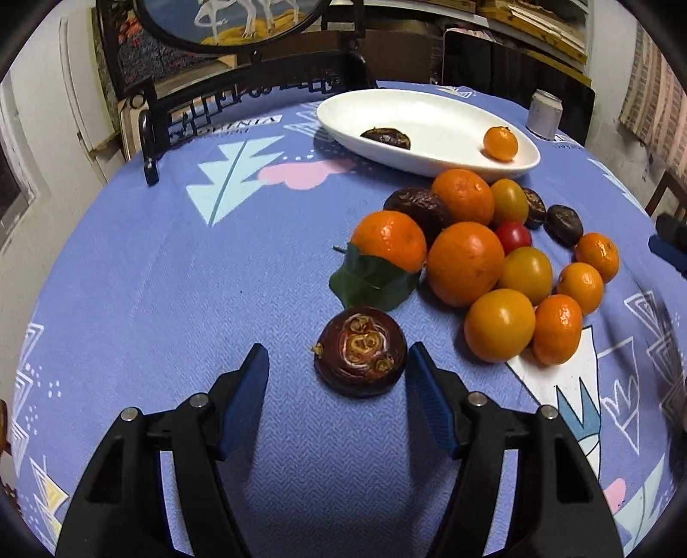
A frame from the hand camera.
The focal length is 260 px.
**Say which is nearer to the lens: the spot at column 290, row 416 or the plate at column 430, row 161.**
the spot at column 290, row 416

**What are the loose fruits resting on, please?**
A blue patterned tablecloth

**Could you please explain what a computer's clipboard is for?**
It temporarily holds content you have copied or cut so that you can paste it somewhere else.

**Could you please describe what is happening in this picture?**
A black gripper with two blue-padded fingers is positioned around a dark, round mangosteen. Beside it is a cluster of orange, yellow and red fruits with a green leaf, and behind them is a white dish holding a few more items. A metal can and a dark decorative frame are also in view.

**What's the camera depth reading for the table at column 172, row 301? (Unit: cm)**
14.6 cm

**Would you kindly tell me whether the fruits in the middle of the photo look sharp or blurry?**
They look reasonably sharp, with their shapes and colours easy to make out.

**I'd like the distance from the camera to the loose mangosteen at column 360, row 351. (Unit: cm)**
10.6 cm

